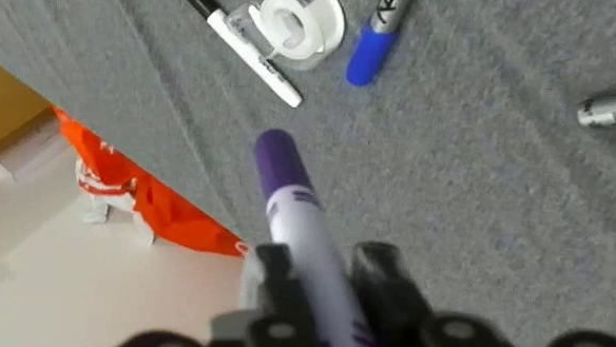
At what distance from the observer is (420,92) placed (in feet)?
1.545

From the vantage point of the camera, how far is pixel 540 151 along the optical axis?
17.36 inches

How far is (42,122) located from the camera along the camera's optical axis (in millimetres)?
2418

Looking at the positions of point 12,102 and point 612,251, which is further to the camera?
point 12,102

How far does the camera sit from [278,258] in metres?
0.159

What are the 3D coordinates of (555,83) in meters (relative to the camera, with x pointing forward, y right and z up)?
(0.411, 0.120, 0.044)

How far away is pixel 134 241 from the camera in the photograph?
2.167 meters

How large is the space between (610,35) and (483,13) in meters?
0.062

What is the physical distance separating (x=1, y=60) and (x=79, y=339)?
1.309 m

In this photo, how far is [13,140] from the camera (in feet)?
7.556

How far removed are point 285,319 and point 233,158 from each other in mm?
521

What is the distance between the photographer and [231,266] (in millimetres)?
2108

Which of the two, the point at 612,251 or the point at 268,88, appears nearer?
the point at 612,251

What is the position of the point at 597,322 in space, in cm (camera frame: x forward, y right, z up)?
(48.8, 17.0, -8.9)

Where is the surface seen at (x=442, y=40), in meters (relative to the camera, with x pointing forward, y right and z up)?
(0.439, 0.071, 0.071)

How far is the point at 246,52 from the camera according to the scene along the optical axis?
21.27 inches

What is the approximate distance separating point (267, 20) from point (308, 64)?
4.4cm

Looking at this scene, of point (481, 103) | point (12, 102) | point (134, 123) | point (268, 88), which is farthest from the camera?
point (12, 102)

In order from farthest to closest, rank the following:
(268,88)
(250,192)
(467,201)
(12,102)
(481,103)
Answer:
(12,102) → (250,192) → (268,88) → (467,201) → (481,103)

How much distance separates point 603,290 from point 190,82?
0.334 m

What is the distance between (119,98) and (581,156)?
436mm

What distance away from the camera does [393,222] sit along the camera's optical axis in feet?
1.834

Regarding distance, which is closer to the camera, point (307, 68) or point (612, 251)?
point (612, 251)
